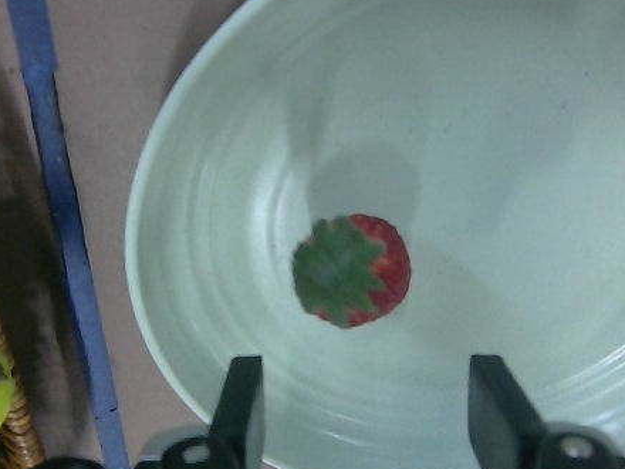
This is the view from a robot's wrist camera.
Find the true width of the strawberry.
1.4 in
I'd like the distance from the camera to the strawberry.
7.6 in
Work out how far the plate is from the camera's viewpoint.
6.7 in
